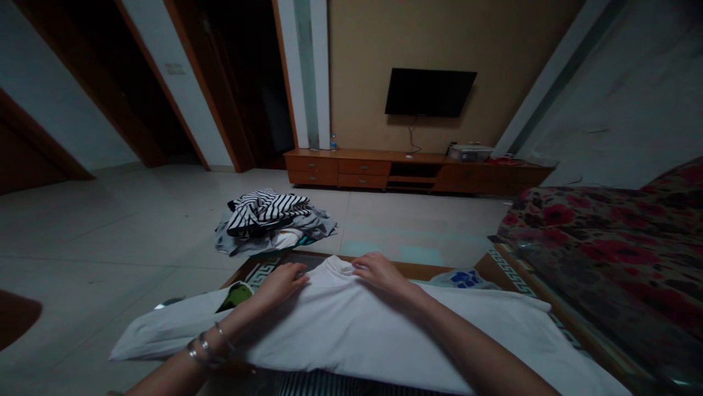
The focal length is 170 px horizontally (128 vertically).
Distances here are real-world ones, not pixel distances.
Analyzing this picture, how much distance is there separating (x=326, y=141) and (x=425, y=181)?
47.83 inches

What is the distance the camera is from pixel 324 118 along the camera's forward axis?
174.1 cm

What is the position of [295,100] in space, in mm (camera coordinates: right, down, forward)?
(-550, -1292, 1612)

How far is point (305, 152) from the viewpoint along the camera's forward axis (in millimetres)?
1996

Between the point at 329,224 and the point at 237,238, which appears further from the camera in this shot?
the point at 329,224

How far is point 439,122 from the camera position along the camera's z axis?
174.9 centimetres

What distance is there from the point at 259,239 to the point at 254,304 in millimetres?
222

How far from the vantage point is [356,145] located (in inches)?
76.46

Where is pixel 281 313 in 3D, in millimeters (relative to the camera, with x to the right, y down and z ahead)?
(-134, 267, 314)

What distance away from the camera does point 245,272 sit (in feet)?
1.739

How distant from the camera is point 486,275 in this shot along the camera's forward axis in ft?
2.274

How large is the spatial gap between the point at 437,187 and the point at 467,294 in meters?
1.704

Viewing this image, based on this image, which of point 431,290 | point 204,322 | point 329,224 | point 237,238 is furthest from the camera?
point 329,224

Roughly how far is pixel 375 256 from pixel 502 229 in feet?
3.922

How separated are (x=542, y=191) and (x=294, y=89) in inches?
82.85

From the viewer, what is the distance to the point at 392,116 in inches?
68.59

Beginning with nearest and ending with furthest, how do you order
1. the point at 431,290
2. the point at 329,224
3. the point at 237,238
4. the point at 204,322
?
the point at 204,322, the point at 431,290, the point at 237,238, the point at 329,224

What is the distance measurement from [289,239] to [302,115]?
5.947 feet

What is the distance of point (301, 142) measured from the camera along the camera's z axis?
191.7 cm

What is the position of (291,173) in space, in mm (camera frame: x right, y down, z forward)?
(-675, -435, 1859)

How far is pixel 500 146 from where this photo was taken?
1.860 metres

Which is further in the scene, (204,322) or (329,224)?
(329,224)
